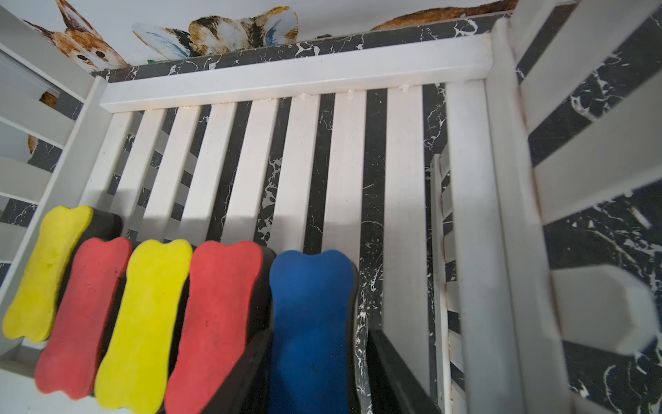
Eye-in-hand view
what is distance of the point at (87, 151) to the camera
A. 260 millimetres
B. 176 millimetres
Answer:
B
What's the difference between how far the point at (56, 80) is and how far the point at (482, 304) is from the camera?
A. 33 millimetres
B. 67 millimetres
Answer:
B
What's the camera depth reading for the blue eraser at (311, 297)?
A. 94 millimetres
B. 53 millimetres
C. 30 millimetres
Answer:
A
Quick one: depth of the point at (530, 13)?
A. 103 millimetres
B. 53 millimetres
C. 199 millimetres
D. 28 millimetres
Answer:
A
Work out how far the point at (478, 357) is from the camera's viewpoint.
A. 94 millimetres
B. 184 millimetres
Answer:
A
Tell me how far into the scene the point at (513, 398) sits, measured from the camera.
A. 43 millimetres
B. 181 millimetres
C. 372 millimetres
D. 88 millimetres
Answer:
D
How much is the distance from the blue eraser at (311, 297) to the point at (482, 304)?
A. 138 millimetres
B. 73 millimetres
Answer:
B
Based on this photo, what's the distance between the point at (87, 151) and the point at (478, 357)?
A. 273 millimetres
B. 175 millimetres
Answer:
A
